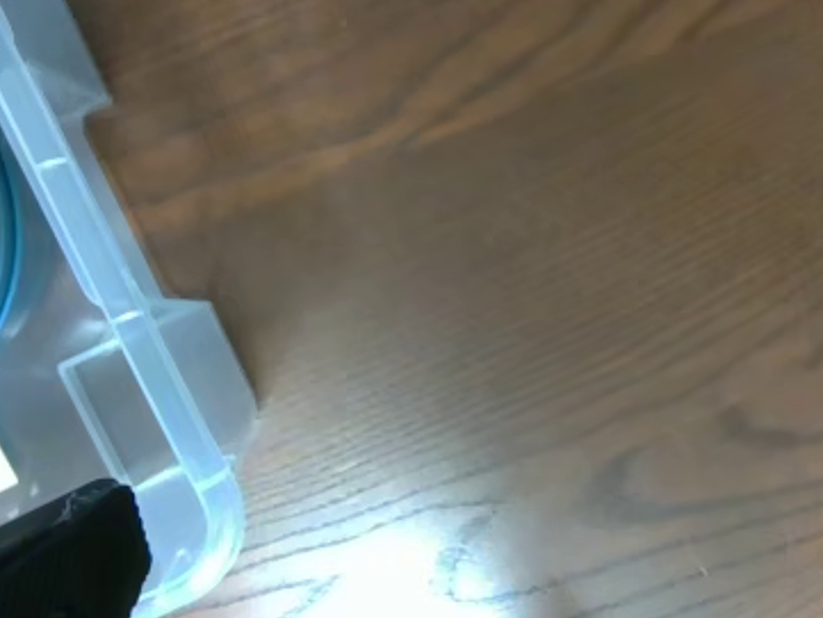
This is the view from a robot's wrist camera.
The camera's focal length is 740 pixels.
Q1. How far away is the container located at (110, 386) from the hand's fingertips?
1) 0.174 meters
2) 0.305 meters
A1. 2

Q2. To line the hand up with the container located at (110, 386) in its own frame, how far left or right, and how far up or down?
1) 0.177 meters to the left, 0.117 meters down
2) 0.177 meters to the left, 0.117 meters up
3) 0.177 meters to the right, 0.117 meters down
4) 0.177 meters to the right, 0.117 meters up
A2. 1

